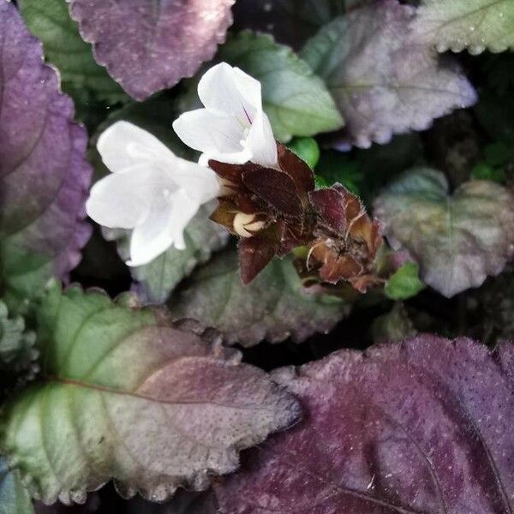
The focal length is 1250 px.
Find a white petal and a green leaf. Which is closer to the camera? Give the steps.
White petal: at (124, 197), depth ≈ 15.5 cm
Green leaf: at (255, 302), depth ≈ 19.1 cm
Depths: 15.5 < 19.1
Closer to the camera: white petal
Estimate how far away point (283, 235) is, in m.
0.164
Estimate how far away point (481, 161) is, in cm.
20.8
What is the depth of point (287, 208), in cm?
16.1
